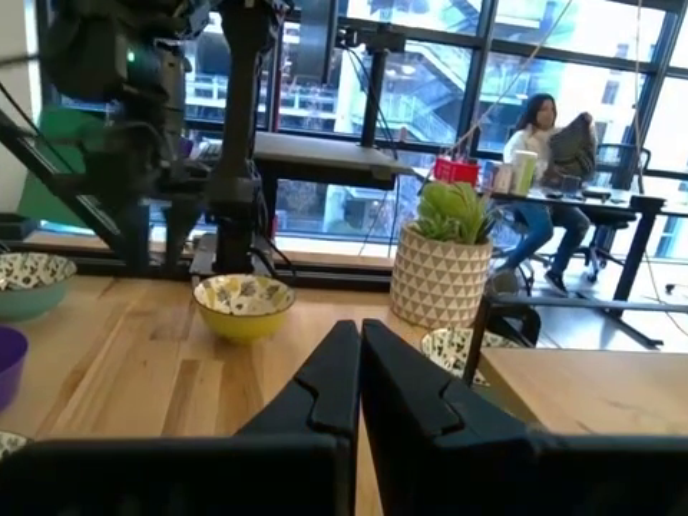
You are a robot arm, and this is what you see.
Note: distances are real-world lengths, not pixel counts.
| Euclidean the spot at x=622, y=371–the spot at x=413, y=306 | 37.0 cm |
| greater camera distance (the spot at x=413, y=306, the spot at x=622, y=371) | the spot at x=413, y=306 |
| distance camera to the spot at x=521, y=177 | 246.6 cm |
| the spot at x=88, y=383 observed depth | 42.5 cm |
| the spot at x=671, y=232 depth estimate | 386.8 cm |
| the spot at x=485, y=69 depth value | 348.1 cm |
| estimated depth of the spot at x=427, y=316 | 64.0 cm |
